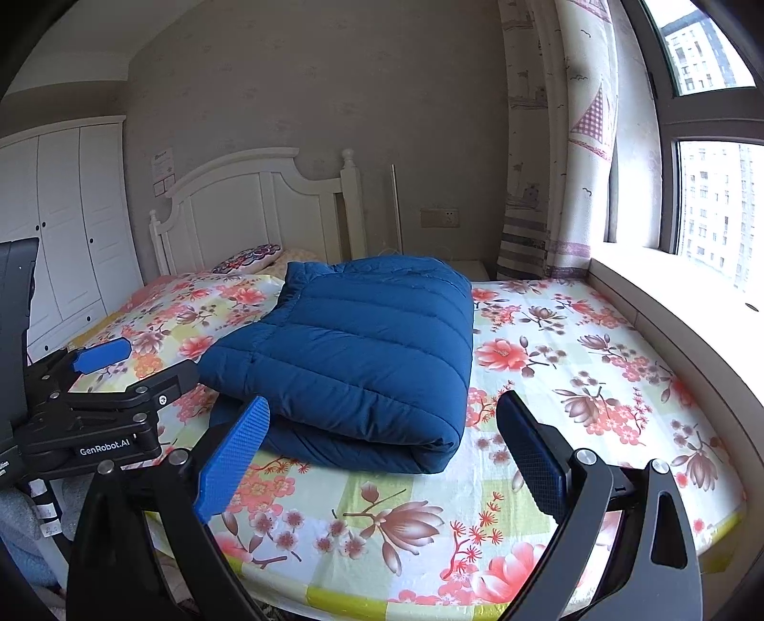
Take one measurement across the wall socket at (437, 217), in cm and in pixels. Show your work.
Real span ≈ 17.5 cm
Opposite edges: (420, 217), (459, 217)
Span in the image = 459 - 420 = 39 px
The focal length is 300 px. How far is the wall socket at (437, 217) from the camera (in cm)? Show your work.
Depth = focal length * real span / span in the image = 300 * 17.5 / 39 = 134.6 cm
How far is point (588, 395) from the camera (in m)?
0.274
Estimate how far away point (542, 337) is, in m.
0.401
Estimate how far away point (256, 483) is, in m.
0.224
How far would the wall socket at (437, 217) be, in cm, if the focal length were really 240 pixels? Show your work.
Depth = focal length * real span / span in the image = 240 * 17.5 / 39 = 107.7 cm
